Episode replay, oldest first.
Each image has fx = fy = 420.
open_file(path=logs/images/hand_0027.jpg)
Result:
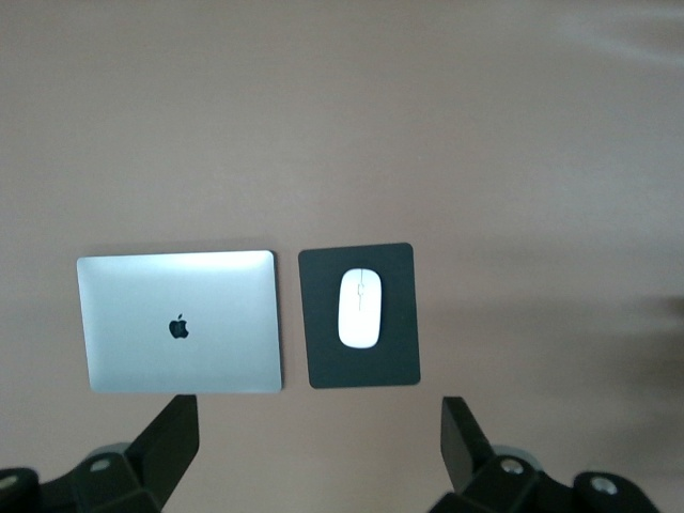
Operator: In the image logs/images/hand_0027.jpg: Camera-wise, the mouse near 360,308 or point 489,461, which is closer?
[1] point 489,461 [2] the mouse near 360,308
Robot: 1
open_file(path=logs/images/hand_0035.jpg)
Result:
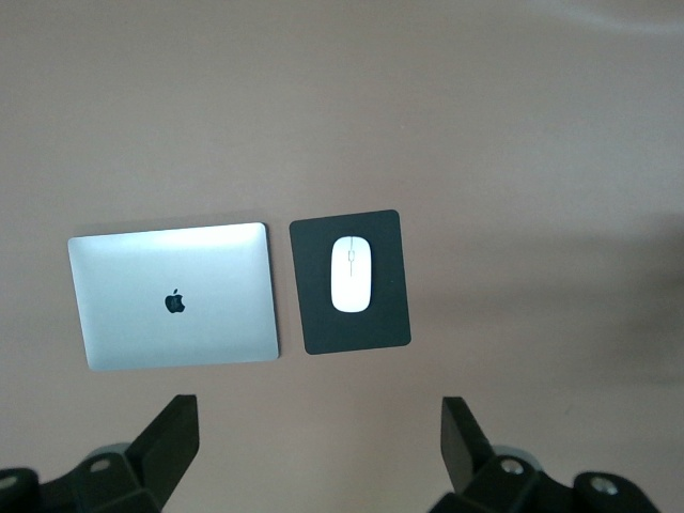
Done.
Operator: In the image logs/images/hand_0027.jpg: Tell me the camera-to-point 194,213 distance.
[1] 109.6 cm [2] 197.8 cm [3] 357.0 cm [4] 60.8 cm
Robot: 4
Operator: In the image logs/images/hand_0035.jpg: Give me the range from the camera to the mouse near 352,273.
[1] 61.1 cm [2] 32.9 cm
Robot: 1
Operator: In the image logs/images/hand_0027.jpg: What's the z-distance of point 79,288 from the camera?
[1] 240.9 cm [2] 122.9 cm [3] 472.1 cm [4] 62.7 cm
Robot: 4
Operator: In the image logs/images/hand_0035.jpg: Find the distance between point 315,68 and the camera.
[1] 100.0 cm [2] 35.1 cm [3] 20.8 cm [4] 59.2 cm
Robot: 4
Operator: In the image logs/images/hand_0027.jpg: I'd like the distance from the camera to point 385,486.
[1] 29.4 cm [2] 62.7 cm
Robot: 2
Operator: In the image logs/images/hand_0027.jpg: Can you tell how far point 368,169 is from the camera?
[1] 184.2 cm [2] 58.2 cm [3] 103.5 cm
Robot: 2
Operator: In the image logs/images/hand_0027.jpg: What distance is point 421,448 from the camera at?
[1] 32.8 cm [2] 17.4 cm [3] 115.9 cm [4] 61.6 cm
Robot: 4
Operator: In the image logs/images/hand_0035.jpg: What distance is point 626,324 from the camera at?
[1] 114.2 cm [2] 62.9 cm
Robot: 2
